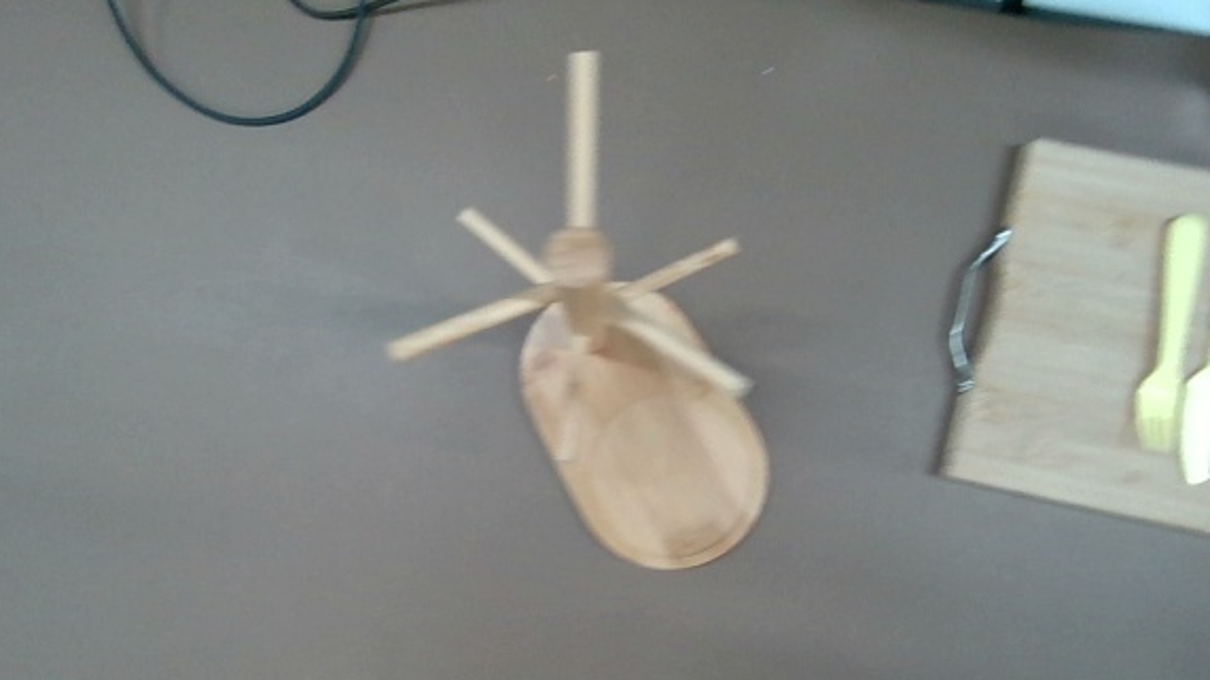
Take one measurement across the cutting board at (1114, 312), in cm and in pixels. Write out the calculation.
True size ≈ 24.1 cm
Edge pixels: (1073, 505), (1147, 159)
Size in the image = √((1147 - 1073)² + (505 - 159)²) = 354 px
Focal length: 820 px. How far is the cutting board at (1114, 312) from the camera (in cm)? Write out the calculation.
Depth = focal length × true size / size in the image = 820 × 24.1 / 354 = 55.8 cm
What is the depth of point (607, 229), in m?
0.603
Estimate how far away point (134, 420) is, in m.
0.636
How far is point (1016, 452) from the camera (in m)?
0.571
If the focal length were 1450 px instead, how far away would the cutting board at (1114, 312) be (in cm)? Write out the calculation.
Depth = focal length × true size / size in the image = 1450 × 24.1 / 354 = 98.7 cm
